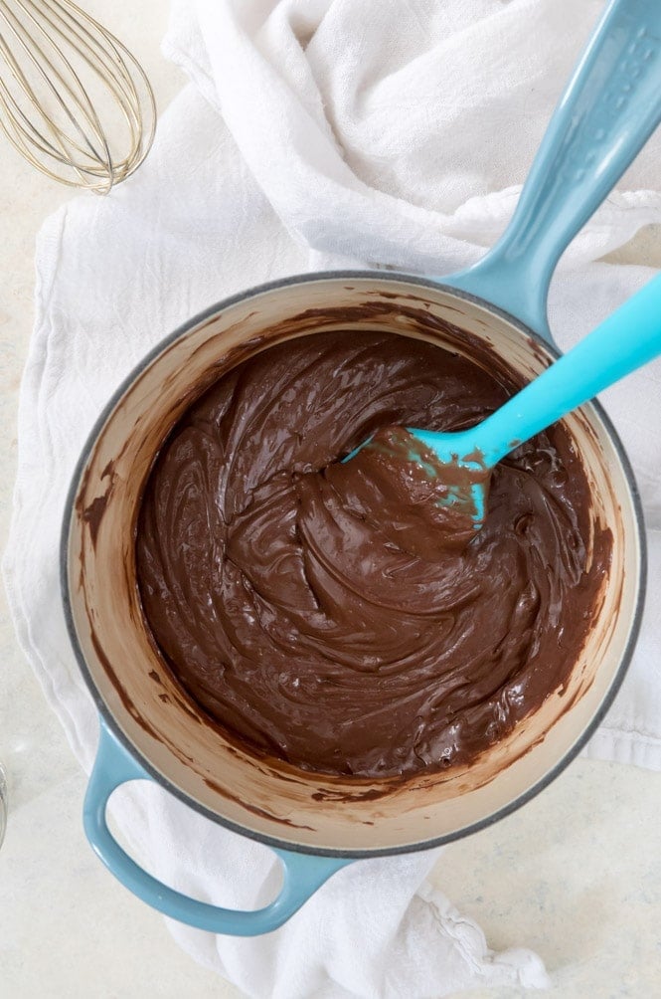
* **the saucepan handle at (x=172, y=899) vs point (x=114, y=262) nearer camera:** the saucepan handle at (x=172, y=899)
* **camera range to the cream-colored pot interior:** 45.7 cm
* **dist the cream-colored pot interior at (x=166, y=701) to the saucepan handle at (x=172, y=899):** 7.3 cm
* **point (x=114, y=262) to point (x=152, y=833) dist:** 21.1 cm
* **straight-line distance point (x=278, y=785) to point (x=48, y=317):** 18.7 cm
* **point (x=152, y=833) depth (from camera):** 48.5 cm
* **distance from camera to point (x=48, y=317):** 47.4 cm
